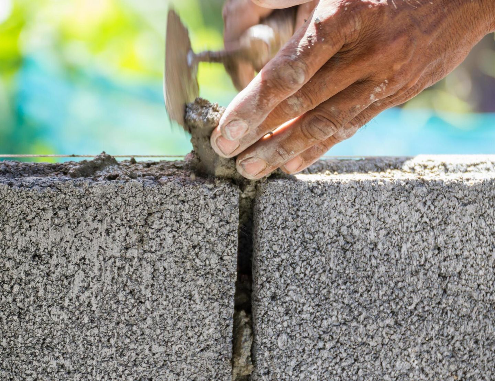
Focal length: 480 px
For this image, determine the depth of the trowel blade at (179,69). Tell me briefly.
Close to 31.3 cm.
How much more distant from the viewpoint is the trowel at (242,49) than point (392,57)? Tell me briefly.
5.1 cm, approximately.
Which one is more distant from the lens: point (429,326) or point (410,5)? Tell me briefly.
It would be point (429,326).
